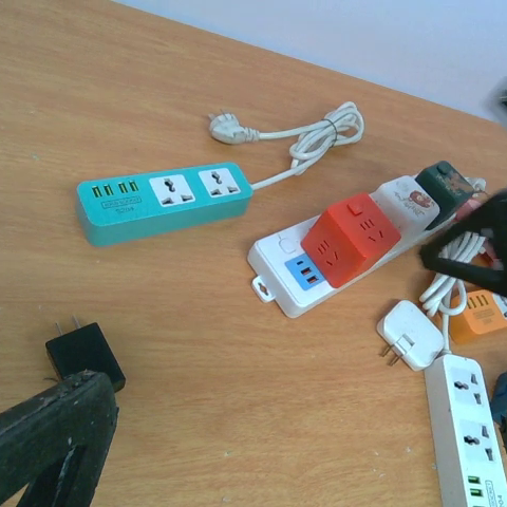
Report fingertip-to-white corded plug located at (409, 333) range. Answer in inches. Return JSON.
Answer: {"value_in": 13.7}
sideways offset the teal USB socket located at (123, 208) vs gripper
Answer in inches. Return JSON. Count right as positive.
Answer: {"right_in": -6.3}
Would a 17 inches advance of the TCP along its approach vector fall short of the teal USB socket? Return JSON.
Answer: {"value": false}
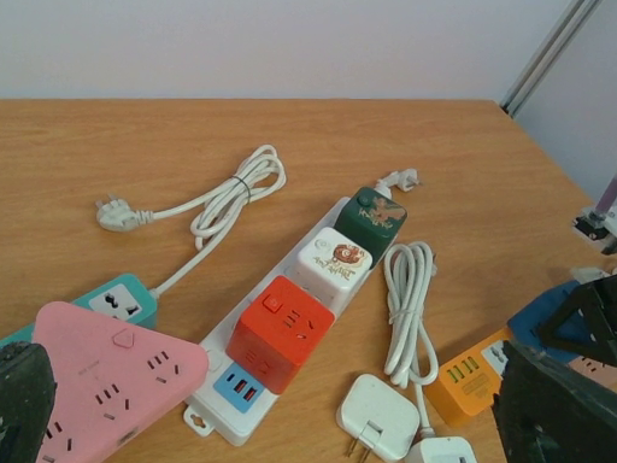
Report fingertip-to-white plug located at (381, 421) range. Answer in inches. Return JSON.
Answer: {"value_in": 14.1}
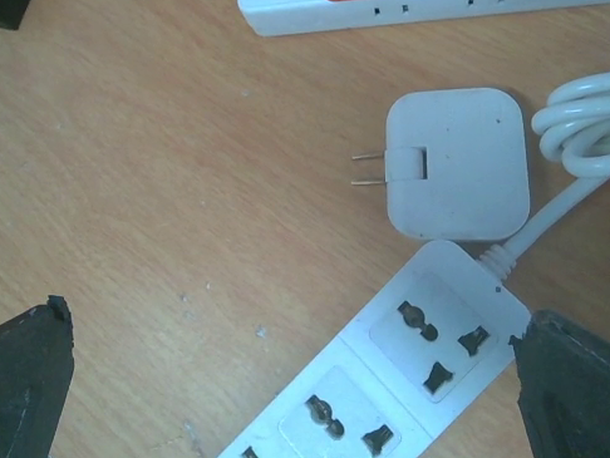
Report fingertip-to-white plug located at (454, 154) range. Answer in inches. Return JSON.
Answer: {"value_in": 5.3}
